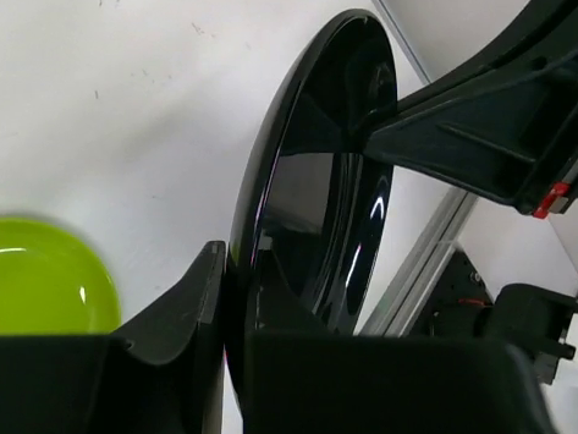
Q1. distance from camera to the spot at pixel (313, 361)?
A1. 1.3 inches

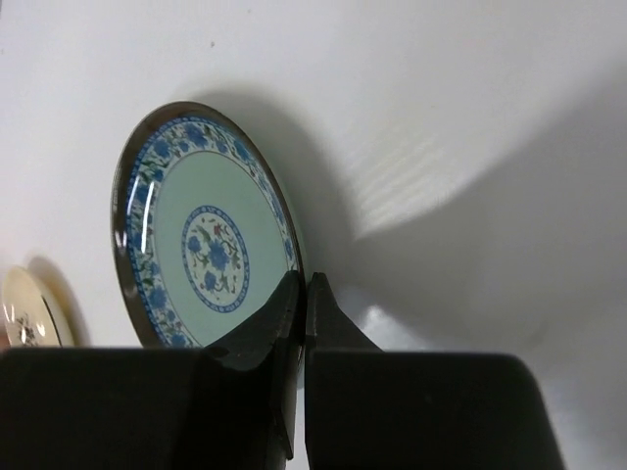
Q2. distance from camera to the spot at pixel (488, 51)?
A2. 4.2 inches

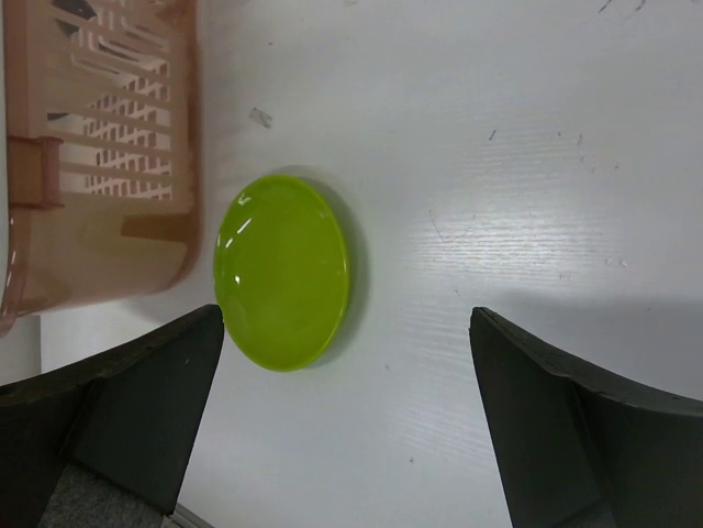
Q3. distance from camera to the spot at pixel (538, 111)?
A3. 9.0 inches

